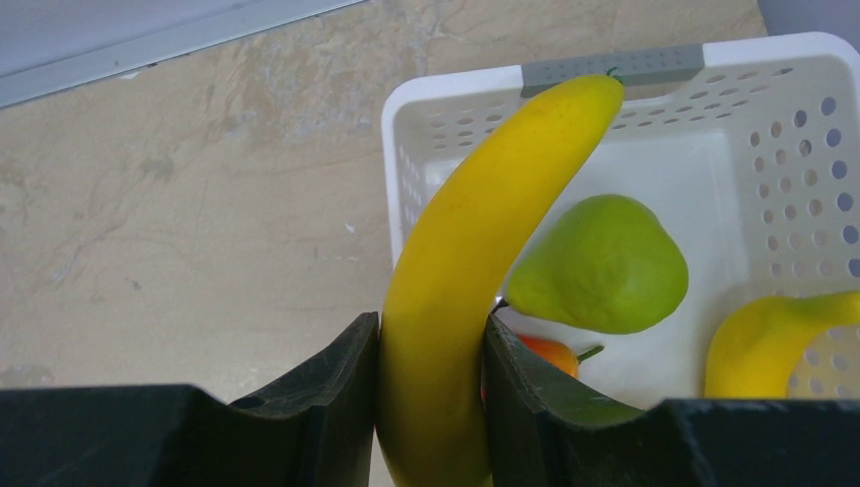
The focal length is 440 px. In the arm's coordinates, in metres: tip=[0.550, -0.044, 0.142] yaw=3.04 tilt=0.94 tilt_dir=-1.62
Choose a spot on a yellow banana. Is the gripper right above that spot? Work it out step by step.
Yellow banana: at (478, 254)
Spot straight below the gripper: (432, 327)
Gap right in the picture ≈ 0.014 m
Gap up in the picture ≈ 0.020 m
Picture right, in the arm's axes = (cos(yaw), sin(yaw)) = (cos(3.04), sin(3.04)) = (-0.995, 0.101)
Picture up, in the arm's axes = (-sin(yaw), cos(yaw)) = (-0.101, -0.995)
Move = gap right · picture right + gap up · picture up = 0.014 · (-0.995, 0.101) + 0.020 · (-0.101, -0.995) = (-0.016, -0.018) m
Goal = tip + move = (0.550, -0.044) + (-0.016, -0.018) = (0.534, -0.062) m
Length of the move = √((-0.016)² + (-0.018)²) = 0.024 m
Lined up (within 0.02 m)? 0.024 ≥ 0.02, so no
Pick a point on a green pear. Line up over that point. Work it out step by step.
Green pear: at (598, 266)
Spot straight below the gripper: (432, 327)
Gap right in the picture ≈ 0.073 m
Gap up in the picture ≈ 0.025 m
Picture right, in the arm's axes = (cos(yaw), sin(yaw)) = (cos(3.04), sin(3.04)) = (-0.995, 0.101)
Picture up, in the arm's axes = (-sin(yaw), cos(yaw)) = (-0.101, -0.995)
Move = gap right · picture right + gap up · picture up = 0.073 · (-0.995, 0.101) + 0.025 · (-0.101, -0.995) = (-0.075, -0.018) m
Goal = tip + move = (0.550, -0.044) + (-0.075, -0.018) = (0.475, -0.062) m
Length of the move = √((-0.075)² + (-0.018)²) = 0.077 m
Already lined up (within 0.02 m)? 0.077 ≥ 0.02, so no
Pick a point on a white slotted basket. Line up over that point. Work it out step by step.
White slotted basket: at (456, 86)
Spot straight below the gripper: (432, 327)
Gap right in the picture ≈ 0.007 m
Gap up in the picture ≈ 0.104 m
Picture right, in the arm's axes = (cos(yaw), sin(yaw)) = (cos(3.04), sin(3.04)) = (-0.995, 0.101)
Picture up, in the arm's axes = (-sin(yaw), cos(yaw)) = (-0.101, -0.995)
Move = gap right · picture right + gap up · picture up = 0.007 · (-0.995, 0.101) + 0.104 · (-0.101, -0.995) = (-0.017, -0.103) m
Goal = tip + move = (0.550, -0.044) + (-0.017, -0.103) = (0.533, -0.147) m
Length of the move = √((-0.017)² + (-0.103)²) = 0.104 m
Already lined up (within 0.02 m)? 0.104 ≥ 0.02, so no
